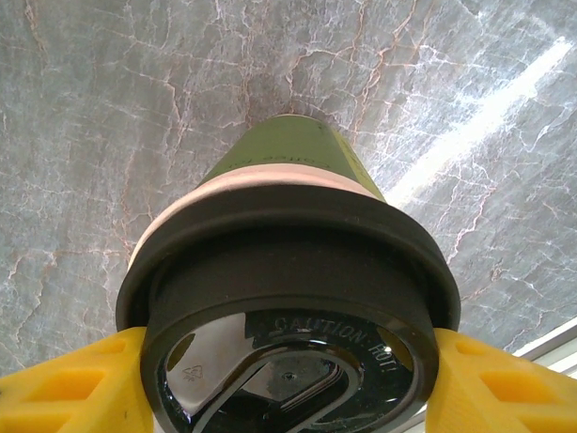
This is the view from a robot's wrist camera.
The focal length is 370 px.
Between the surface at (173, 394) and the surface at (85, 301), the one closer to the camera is the surface at (173, 394).
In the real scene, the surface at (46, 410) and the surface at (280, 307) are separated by 4.1 centimetres, point to point.
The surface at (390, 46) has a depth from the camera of 16.8 centimetres.
